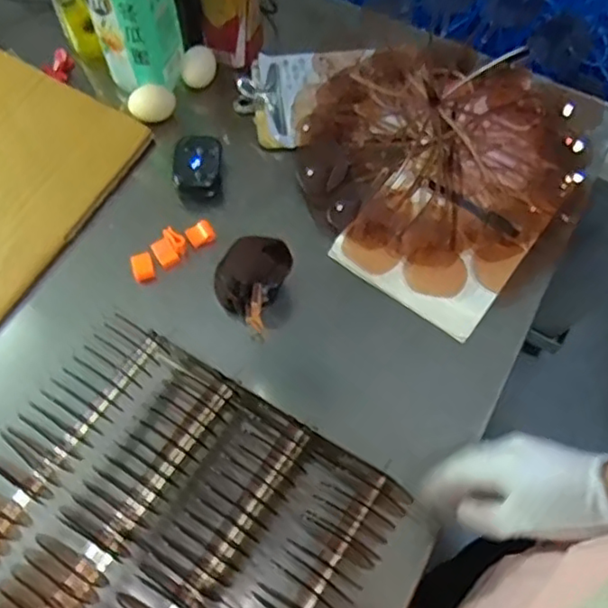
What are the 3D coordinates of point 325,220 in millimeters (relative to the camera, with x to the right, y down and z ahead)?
(24, -93, 717)

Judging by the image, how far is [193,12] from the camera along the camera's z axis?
76.2 cm

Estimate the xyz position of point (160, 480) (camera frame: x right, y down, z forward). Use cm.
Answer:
(-13.7, 16.7, 61.2)

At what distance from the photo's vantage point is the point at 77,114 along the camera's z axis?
0.745m

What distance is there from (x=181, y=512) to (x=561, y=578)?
1.201 ft

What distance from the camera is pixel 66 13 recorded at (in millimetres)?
771

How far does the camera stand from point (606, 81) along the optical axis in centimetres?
97.9

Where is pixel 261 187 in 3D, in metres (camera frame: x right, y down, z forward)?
(-0.049, -0.135, 0.743)

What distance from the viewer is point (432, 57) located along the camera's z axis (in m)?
0.822

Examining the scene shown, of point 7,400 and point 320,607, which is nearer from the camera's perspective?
point 320,607

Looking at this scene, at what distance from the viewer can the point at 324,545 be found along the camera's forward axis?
0.586 m

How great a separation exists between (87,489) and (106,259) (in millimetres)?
237

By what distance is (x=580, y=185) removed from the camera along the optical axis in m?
0.785

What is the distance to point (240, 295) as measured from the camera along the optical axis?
0.647 metres

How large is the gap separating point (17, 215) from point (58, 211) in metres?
0.044

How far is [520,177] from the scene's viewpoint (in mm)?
727

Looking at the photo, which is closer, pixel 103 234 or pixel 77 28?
pixel 103 234

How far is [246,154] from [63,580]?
0.484m

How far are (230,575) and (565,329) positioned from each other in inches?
41.97

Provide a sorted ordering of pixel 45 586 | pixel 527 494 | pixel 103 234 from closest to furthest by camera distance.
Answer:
pixel 527 494, pixel 45 586, pixel 103 234

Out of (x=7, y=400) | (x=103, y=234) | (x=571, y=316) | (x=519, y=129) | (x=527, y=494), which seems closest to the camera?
(x=527, y=494)

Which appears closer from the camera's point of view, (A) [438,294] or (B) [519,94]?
(A) [438,294]

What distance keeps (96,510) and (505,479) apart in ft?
1.196
